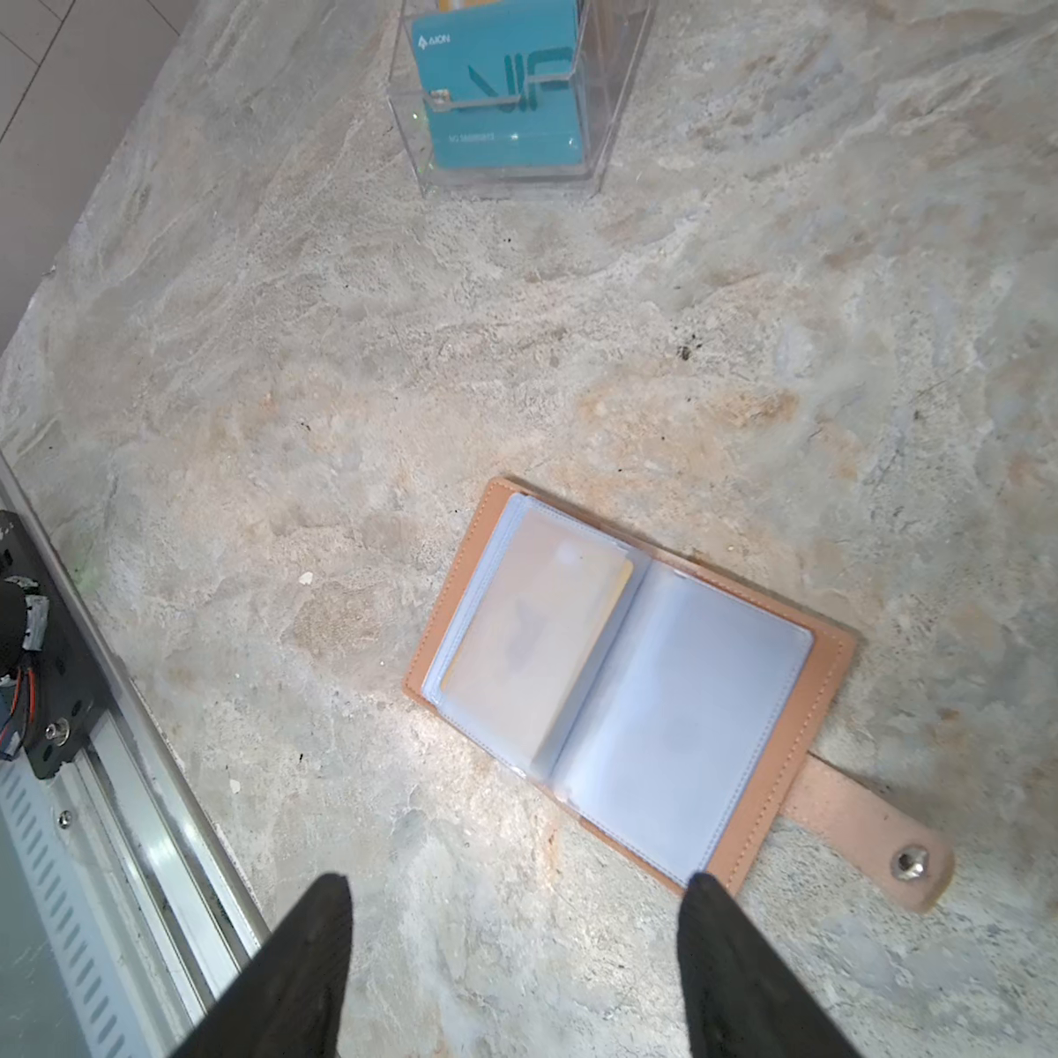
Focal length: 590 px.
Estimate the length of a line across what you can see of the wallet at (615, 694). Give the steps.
Physical span ≈ 20.0 cm
Edges: (433, 612), (949, 844)
Span in the image = √((949 − 433)² + (844 − 612)²) = 566 px
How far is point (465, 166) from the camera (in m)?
0.312
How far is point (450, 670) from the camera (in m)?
0.265
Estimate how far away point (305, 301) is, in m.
0.364
